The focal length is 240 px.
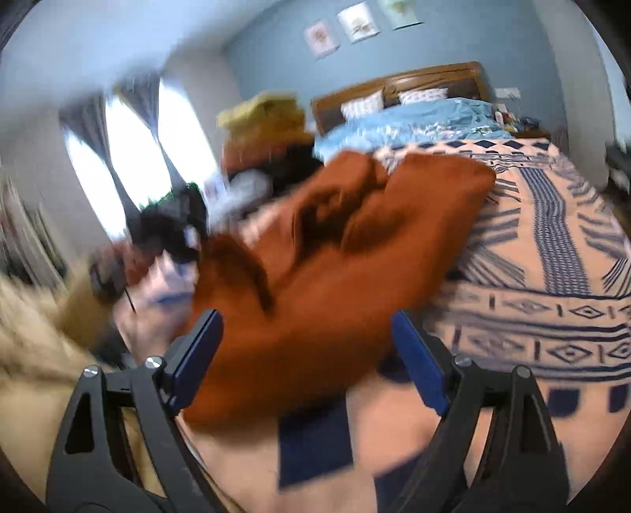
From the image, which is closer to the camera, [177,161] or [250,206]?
[250,206]

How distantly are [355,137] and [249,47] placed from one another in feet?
7.514

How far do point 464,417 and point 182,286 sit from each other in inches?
17.96

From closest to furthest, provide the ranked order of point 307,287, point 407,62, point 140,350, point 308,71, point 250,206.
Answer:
point 307,287 → point 140,350 → point 250,206 → point 407,62 → point 308,71

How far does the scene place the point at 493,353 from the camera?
122 millimetres

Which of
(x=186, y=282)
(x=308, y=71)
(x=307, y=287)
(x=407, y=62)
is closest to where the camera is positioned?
(x=307, y=287)

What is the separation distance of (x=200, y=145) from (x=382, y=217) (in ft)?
9.393

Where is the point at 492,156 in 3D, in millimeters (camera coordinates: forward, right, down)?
(386, 408, -199)

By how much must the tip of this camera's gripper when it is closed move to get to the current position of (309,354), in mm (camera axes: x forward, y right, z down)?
(28, 2, 38)

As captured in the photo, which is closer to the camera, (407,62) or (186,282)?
(186,282)

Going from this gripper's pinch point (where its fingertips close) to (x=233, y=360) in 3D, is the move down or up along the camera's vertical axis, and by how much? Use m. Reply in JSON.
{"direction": "down", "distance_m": 0.045}

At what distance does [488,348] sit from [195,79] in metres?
3.334

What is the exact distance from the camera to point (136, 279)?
23.7cm

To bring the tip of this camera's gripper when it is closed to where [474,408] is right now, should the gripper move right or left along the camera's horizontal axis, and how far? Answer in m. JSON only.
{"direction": "right", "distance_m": 0.048}

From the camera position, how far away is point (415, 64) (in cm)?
156.0

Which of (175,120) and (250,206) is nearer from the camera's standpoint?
(250,206)

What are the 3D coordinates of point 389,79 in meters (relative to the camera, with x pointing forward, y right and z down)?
(1.749, 0.775, -1.546)

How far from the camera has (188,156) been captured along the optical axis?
8.040 feet

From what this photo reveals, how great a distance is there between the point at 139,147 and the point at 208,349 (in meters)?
2.899

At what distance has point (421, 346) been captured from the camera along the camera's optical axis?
80mm

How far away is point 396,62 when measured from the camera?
5.369ft

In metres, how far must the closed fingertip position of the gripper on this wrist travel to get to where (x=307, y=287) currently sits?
0.110

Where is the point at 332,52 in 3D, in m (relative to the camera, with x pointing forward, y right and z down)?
(1.865, 0.273, -1.971)

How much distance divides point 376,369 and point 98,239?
256.3cm

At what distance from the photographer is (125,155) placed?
195.3 centimetres

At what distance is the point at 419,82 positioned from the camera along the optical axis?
5.225 ft

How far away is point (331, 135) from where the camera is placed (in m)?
1.933
